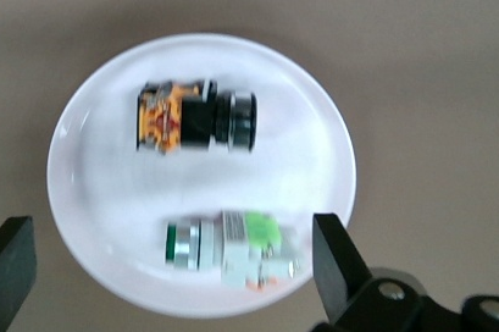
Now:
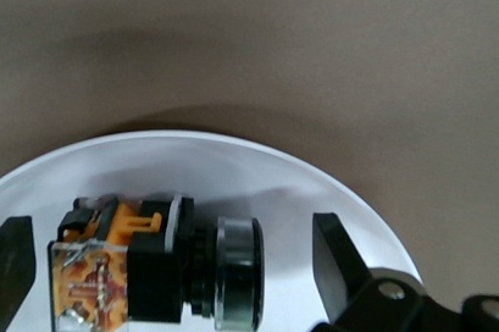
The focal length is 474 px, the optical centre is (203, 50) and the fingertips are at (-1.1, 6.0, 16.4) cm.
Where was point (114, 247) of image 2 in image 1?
[173, 99]
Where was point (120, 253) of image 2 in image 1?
[177, 101]
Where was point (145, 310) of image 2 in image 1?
[190, 136]
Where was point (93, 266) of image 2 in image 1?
[161, 110]
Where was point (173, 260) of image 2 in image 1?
[207, 107]
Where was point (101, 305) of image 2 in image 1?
[165, 133]
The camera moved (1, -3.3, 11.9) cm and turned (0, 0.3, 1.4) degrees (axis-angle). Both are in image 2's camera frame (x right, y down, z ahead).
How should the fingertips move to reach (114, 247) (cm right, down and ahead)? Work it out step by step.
Match in image 1: (173, 99)
Lens distortion: small
Without the rotation = (173, 99) rotated by (0, -0.3, -1.4) degrees = (172, 100)
Disparity in y = 100 - 247 = -147 px
Pixels from centre = 100 - 50 = 50 px
Depth = (focal length * move down - pixels from centre * move ahead) / disparity = (474 * (-3.3) - 50 * 11.9) / (-147) = (-1564.2 - 595) / (-147) = -2159.2 / (-147) = 14.7 cm
Right of the camera = (x - centre x) * depth / focal length = (114 - 203) * 14.7 / 474 = -2.8 cm
Down from the camera = (y - centre y) * depth / focal length = (247 - 50) * 14.7 / 474 = 6.1 cm
Offset = (right, down, depth) - fingertips = (-2.8, 6.1, 14.7) - (-1.1, 6.0, 16.4) = (-1.7, 0.1, -1.7) cm
Between the fingers? yes
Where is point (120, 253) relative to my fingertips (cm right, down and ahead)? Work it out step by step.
Match in image 1: (177, 101)
Lens distortion: small
Without the rotation = (177, 101) rotated by (0, -0.3, -1.4) degrees = (176, 102)
Disparity in y = 102 - 253 = -151 px
Pixels from centre = 102 - 50 = 52 px
Depth = (focal length * move down - pixels from centre * move ahead) / disparity = (474 * (-3.3) - 52 * 11.9) / (-151) = (-1564.2 - 618.8) / (-151) = -2183 / (-151) = 14.5 cm
Right of the camera = (x - centre x) * depth / focal length = (120 - 203) * 14.5 / 474 = -2.5 cm
Down from the camera = (y - centre y) * depth / focal length = (253 - 50) * 14.5 / 474 = 6.2 cm
Offset = (right, down, depth) - fingertips = (-2.5, 6.2, 14.5) - (-1.1, 6.0, 16.4) = (-1.4, 0.2, -1.9) cm
Between the fingers? yes
